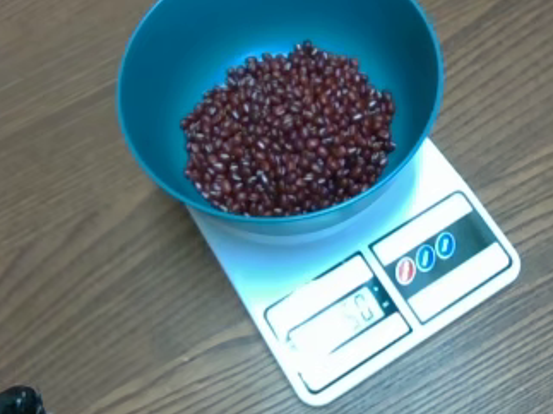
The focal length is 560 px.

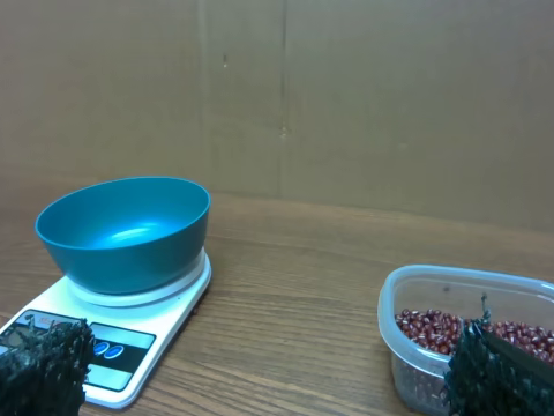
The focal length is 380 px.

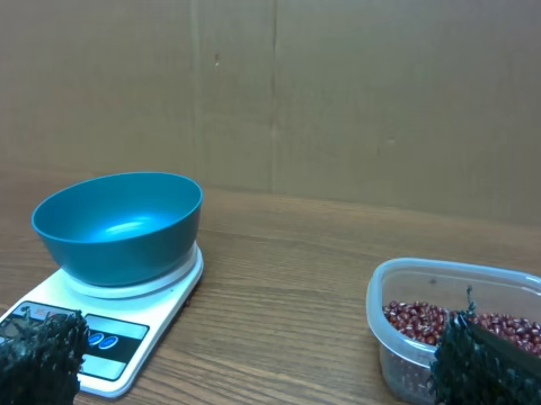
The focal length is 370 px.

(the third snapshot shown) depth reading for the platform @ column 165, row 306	35.1 centimeters
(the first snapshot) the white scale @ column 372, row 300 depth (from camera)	31.7 centimeters
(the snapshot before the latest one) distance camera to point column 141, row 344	32.0 centimeters
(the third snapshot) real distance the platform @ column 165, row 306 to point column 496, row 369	32.0 centimeters
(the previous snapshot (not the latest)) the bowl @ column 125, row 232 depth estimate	44.7 centimeters
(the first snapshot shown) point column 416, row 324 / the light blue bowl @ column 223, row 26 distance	21.3 centimeters
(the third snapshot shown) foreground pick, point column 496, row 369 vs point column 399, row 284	point column 496, row 369
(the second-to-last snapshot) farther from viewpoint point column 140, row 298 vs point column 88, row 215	point column 88, row 215
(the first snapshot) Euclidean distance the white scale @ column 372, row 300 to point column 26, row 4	37.5 centimeters
